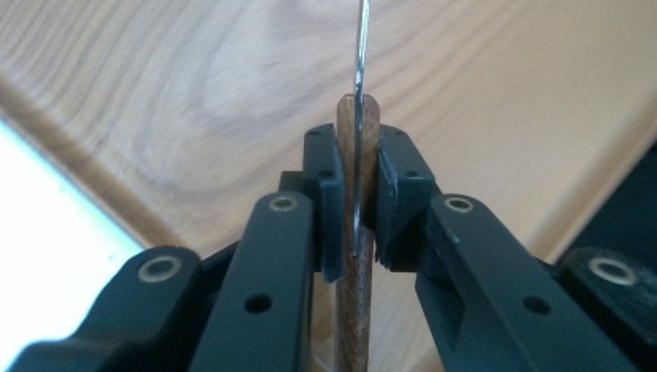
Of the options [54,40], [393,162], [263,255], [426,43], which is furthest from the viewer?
[426,43]

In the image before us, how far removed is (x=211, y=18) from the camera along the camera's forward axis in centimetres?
13.0

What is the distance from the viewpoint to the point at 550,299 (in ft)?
0.177

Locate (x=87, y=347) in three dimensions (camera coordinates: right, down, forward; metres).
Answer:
(-0.030, 0.020, 0.043)

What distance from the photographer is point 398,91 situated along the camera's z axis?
14.4 cm

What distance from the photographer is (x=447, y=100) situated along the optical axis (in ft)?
0.485

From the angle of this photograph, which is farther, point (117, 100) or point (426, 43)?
point (426, 43)

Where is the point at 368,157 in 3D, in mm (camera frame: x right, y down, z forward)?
(11, -8, 96)

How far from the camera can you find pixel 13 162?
0.119 metres

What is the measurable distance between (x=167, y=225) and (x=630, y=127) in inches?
8.40

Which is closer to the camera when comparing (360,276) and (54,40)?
(360,276)

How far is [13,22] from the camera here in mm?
117

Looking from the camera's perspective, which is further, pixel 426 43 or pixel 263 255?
pixel 426 43

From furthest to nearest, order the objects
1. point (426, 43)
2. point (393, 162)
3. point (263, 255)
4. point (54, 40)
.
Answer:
point (426, 43) > point (54, 40) > point (393, 162) > point (263, 255)

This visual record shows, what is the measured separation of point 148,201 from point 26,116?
0.047m

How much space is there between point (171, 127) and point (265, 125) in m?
0.034

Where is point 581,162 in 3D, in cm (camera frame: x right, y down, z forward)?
(12.0, -1.1, 16.2)

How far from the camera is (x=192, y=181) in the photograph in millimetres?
128

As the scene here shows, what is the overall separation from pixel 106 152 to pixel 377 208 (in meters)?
0.098

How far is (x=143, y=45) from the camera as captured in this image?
125 millimetres

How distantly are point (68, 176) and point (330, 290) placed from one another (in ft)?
0.341

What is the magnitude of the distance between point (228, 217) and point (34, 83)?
8.0 centimetres

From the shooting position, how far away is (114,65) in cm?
12.3
